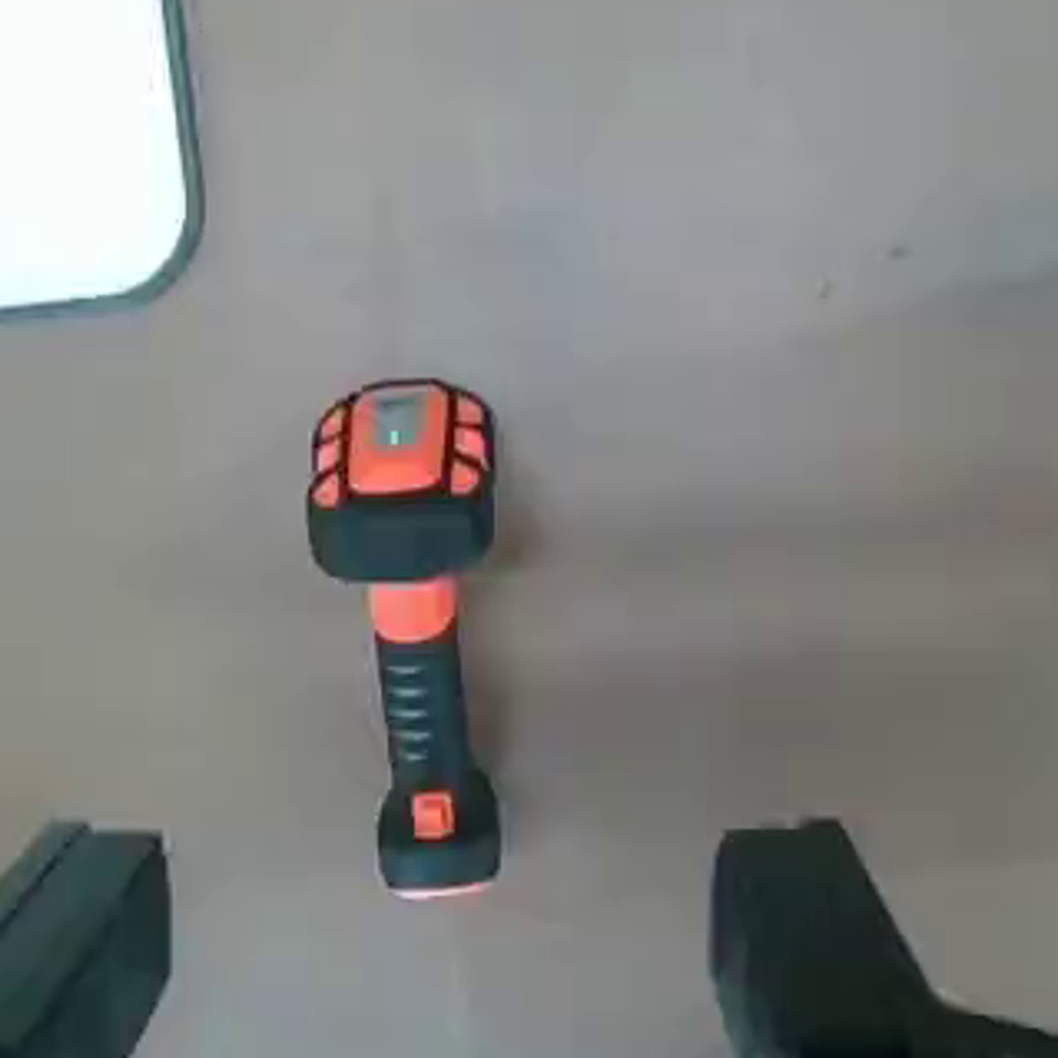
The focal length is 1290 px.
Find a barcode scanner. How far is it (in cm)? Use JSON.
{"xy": [406, 449], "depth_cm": 46.6}
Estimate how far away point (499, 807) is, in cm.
52.0
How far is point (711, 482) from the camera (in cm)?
54.4
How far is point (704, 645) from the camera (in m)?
0.551
